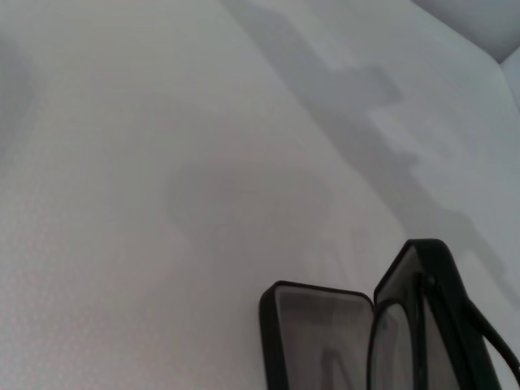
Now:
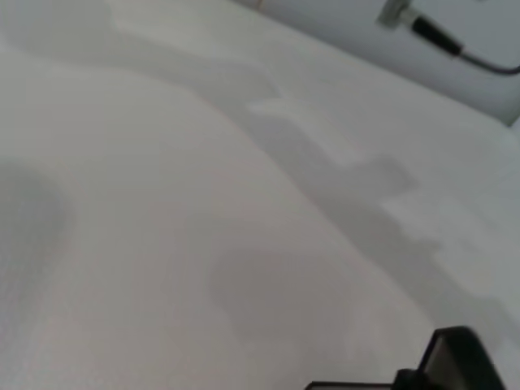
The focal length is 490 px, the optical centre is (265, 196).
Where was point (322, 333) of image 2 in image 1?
[295, 237]
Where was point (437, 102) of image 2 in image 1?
[433, 26]
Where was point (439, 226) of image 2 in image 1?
[419, 149]
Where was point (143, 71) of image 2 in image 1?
out of view
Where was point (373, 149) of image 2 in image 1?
[364, 64]
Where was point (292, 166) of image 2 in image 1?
[280, 69]
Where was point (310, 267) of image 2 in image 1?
[289, 173]
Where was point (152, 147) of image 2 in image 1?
[132, 26]
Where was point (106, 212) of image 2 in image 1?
[79, 88]
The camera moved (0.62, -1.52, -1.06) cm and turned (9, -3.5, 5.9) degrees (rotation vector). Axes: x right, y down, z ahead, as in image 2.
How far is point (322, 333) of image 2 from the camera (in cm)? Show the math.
Same point in image 1: (295, 237)
Lens distortion: small
With the camera's turn undone = (295, 237) rotated by (-9, 3.5, -5.9) degrees = (335, 312)
Disparity in y = 312 − 333 = -21 px
Pixels from centre = 312 − 196 = 116 px
Depth = (focal length × move down − pixels from centre × move ahead) / disparity = (490 × (-1.52) − 116 × (-1.06)) / (-21) = (-744.8 − (-122.96)) / (-21) = -621.84 / (-21) = 29.6 cm
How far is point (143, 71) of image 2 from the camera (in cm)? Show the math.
Same point in image 1: out of view, so can't triangulate
Depth by eye ≈ 42.3 cm
